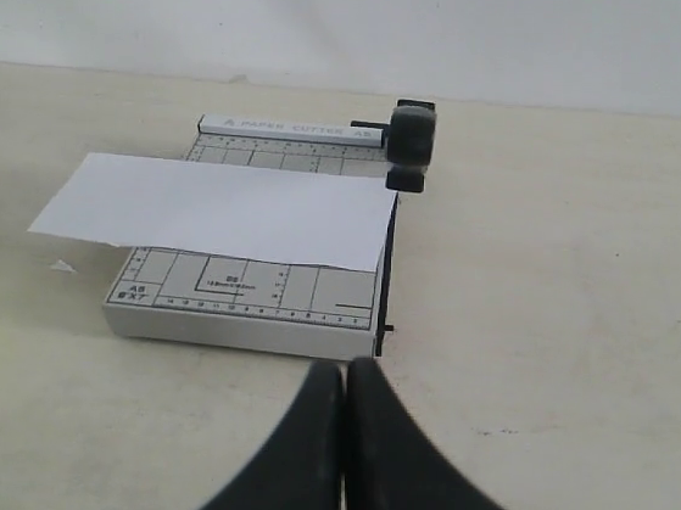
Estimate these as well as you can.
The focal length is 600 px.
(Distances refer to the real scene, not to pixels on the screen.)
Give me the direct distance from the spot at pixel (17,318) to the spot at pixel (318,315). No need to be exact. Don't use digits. two hundred nineteen millimetres
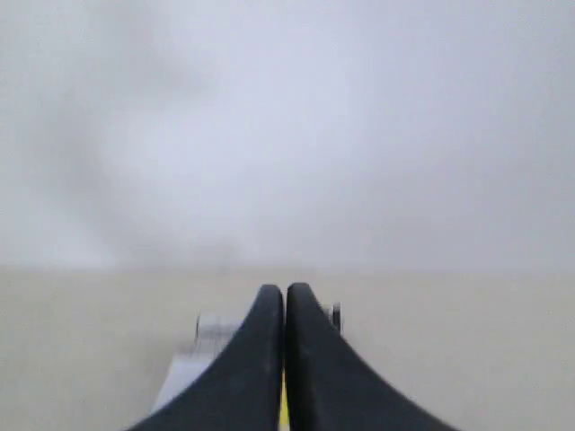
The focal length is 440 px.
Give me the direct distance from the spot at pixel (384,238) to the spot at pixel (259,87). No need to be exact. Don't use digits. two hundred ninety-six millimetres
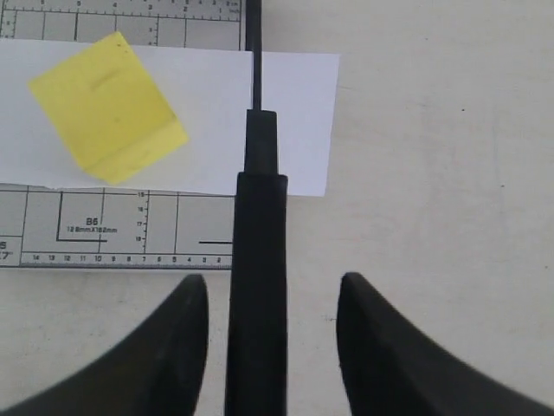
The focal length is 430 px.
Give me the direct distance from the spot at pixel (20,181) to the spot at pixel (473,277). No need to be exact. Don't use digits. three hundred thirty-eight millimetres
